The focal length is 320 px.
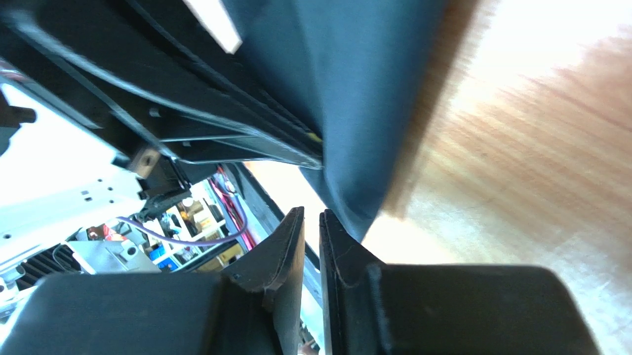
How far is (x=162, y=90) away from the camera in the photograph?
0.120 m

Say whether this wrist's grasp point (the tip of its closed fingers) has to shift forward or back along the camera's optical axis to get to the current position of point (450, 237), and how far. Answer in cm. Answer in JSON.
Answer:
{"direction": "back", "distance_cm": 3.3}

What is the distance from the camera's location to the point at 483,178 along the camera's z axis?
90 mm

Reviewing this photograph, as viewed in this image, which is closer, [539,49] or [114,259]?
[539,49]

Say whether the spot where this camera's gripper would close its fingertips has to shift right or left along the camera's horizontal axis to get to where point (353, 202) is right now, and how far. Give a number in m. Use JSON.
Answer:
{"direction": "right", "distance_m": 0.019}

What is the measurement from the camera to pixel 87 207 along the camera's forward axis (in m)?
0.414

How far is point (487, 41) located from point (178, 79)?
0.350 ft

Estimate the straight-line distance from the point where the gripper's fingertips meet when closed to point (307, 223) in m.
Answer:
0.142

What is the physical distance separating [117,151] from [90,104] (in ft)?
0.118

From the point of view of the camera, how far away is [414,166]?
114 millimetres

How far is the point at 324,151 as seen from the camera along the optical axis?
146mm

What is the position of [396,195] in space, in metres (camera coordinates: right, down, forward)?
(0.036, 0.008, 0.134)

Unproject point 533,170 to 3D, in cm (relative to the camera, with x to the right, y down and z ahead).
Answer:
(5.3, -0.1, 7.5)

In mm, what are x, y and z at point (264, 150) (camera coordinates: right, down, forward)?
(-24, -13, 164)

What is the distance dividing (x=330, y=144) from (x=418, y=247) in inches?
2.37

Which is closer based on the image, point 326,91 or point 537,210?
point 537,210

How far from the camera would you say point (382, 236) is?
16.6 cm

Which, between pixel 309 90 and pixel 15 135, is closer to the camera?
pixel 309 90

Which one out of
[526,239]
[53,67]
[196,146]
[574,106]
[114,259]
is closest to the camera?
[574,106]

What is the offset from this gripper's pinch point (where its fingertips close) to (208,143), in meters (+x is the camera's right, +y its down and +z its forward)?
(-0.057, -0.036, 0.027)

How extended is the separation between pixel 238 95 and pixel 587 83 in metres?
0.117

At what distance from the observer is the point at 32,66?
0.104 meters

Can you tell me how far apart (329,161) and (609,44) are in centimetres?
9.8

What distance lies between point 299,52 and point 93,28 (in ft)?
0.236

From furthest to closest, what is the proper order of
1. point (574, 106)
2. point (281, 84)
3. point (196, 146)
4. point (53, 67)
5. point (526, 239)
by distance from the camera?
point (196, 146), point (281, 84), point (53, 67), point (526, 239), point (574, 106)

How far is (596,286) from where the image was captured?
7.6 centimetres

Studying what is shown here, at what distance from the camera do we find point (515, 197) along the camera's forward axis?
0.083 metres
